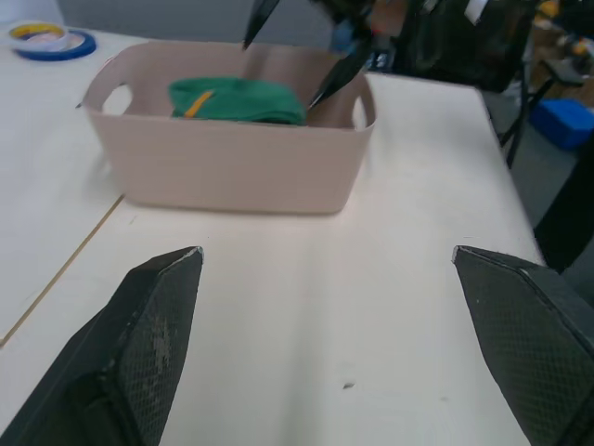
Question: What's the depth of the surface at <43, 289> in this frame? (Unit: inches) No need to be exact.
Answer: Roughly 11 in.

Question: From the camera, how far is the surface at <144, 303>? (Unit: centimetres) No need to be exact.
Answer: The surface at <144, 303> sits about 6 cm away.

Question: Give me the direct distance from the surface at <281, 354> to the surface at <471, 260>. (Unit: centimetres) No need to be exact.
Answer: Roughly 18 cm in a straight line.

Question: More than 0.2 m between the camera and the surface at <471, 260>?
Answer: No.

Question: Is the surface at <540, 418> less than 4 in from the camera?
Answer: Yes.

